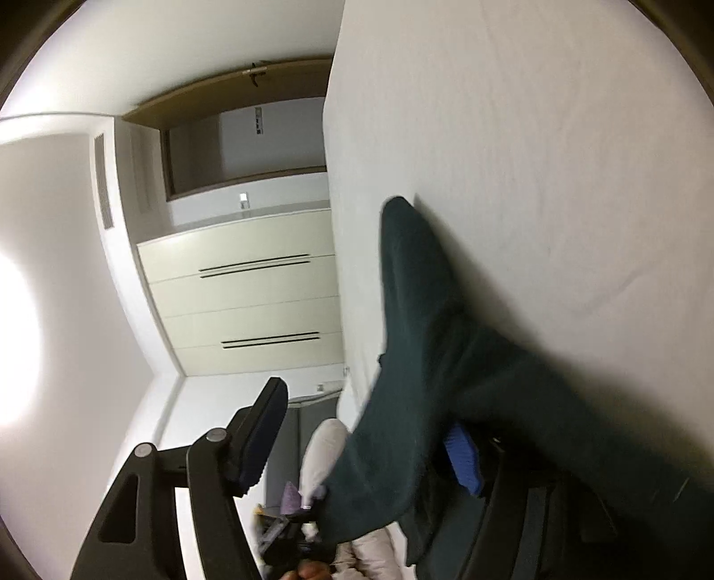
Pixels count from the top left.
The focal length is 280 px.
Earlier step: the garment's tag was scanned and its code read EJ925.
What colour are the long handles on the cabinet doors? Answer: The long handles are black.
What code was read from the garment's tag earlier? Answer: EJ925
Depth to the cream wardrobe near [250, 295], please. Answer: 2.35 m
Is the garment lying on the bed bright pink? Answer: No, it is a dark green, almost black.
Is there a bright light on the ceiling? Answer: Yes, there is.
